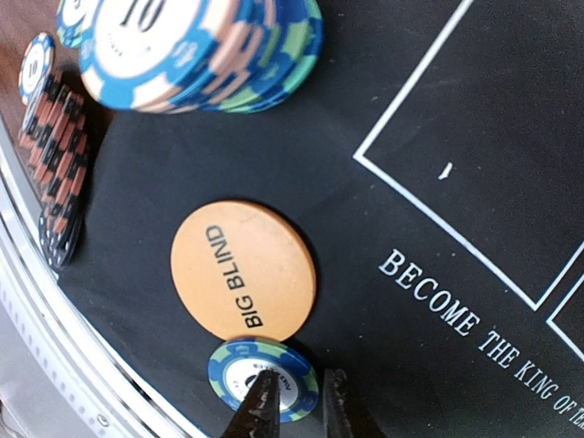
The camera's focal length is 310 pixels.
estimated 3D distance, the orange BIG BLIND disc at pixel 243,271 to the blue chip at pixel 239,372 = 3.7 cm
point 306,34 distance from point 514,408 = 13.1 cm
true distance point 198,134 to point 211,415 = 10.7 cm
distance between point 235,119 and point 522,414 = 13.8 cm
